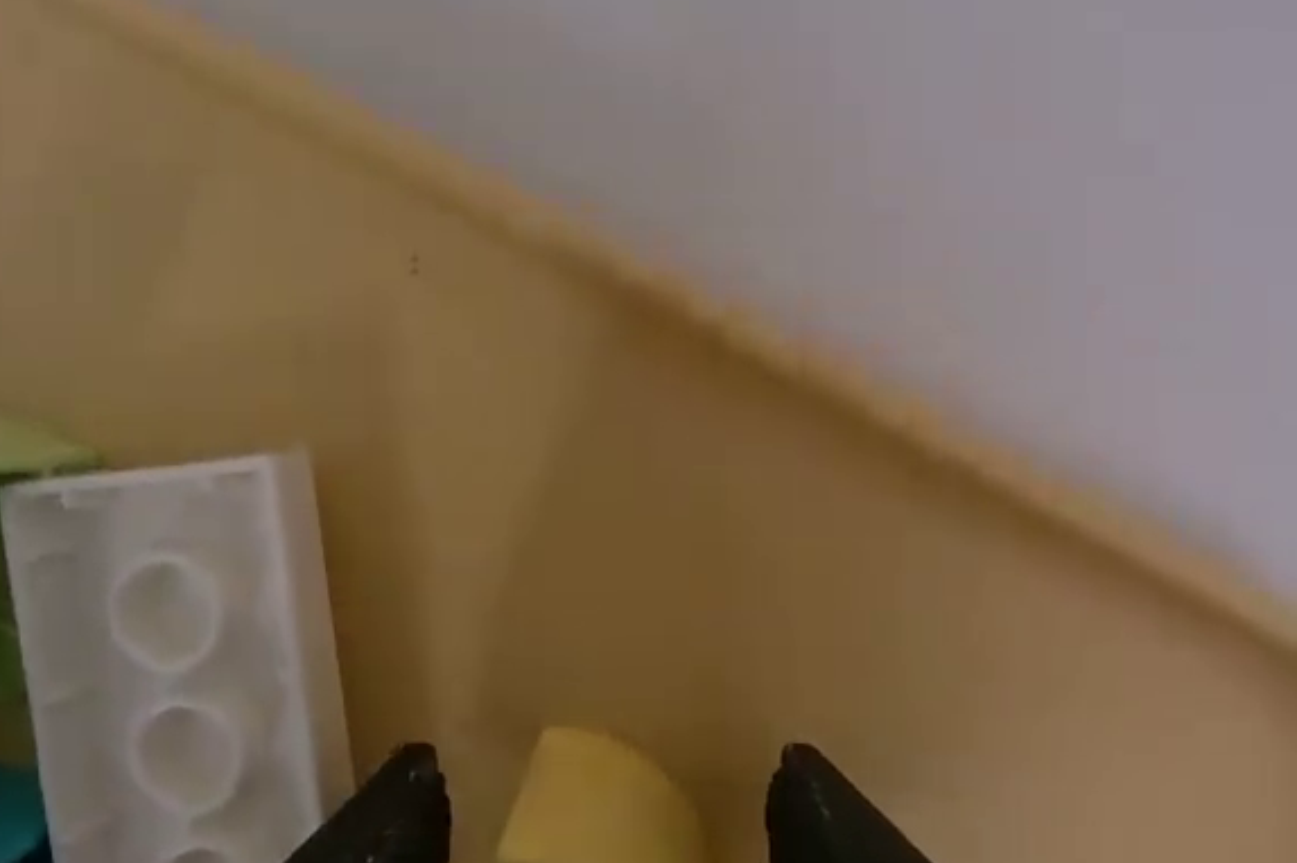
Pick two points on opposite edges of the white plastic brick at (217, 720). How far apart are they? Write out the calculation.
Real span ≈ 3.2 cm
Endpoints: (37, 748), (341, 702)
Span in the image = √((341 - 37)² + (748 - 702)²) = 307 px
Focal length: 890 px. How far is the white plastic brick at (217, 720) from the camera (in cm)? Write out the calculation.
Depth = focal length · real span / span in the image = 890 · 3.2 / 307 = 9.3 cm
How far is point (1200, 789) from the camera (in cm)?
9.6
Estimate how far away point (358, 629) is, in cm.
10.5
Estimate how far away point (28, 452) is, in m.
0.099
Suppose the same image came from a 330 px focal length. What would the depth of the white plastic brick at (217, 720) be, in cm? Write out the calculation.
Depth = focal length · real span / span in the image = 330 · 3.2 / 307 = 3.4 cm
